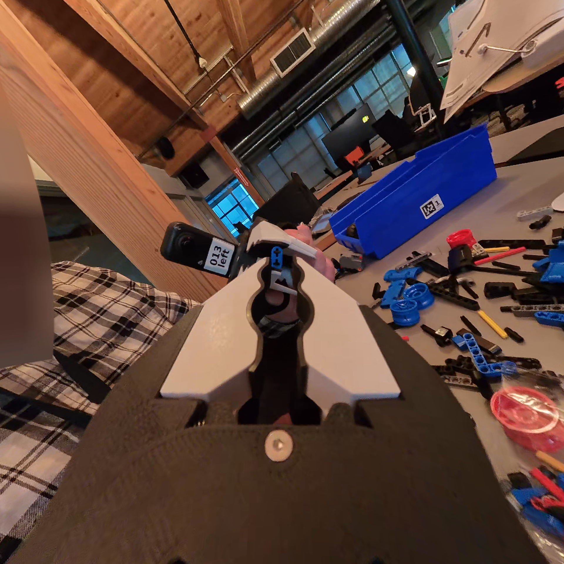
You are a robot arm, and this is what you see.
The grey worktop at (x=518, y=195) and the blue bin at (x=421, y=195): which one is nearer to the camera?
grey worktop
What's the distance to the spot at (x=129, y=77) from the camera position? Give it in inches. Leave out the unit.
123
The spot at (x=476, y=377) vs the spot at (x=88, y=228), which is nearer the lens?
spot at (x=476, y=377)
How far from the camera would you say the spot at (x=169, y=137) is? Give it in inches. Leave out the unit.
188
Report the depth difference of the spot at (x=75, y=38) with respect to the spot at (x=46, y=97). Give it in inches. Leave out the unit.
70
What is the distance between the camera and the spot at (x=501, y=183)? Give it in inches. Leave out the unit.
17
Next, the distance between the grey worktop at (x=518, y=195) and the blue bin at (x=421, y=195). Give it in inches. Leave out the unit.
5
